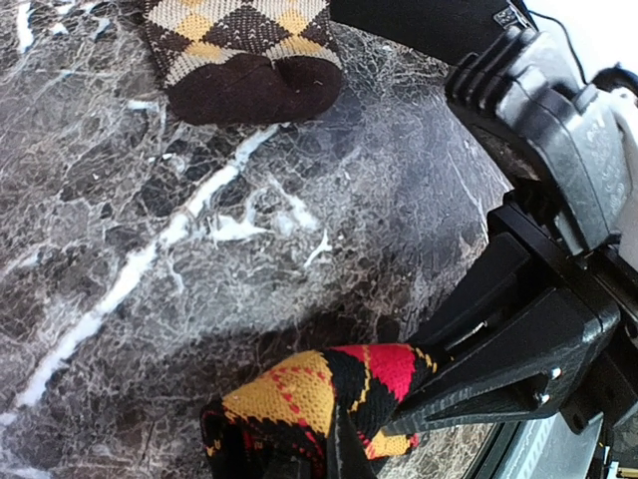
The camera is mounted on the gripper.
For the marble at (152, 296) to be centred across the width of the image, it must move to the right.
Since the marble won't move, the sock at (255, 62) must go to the left in the image to meet it.
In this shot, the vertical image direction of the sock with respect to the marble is up.
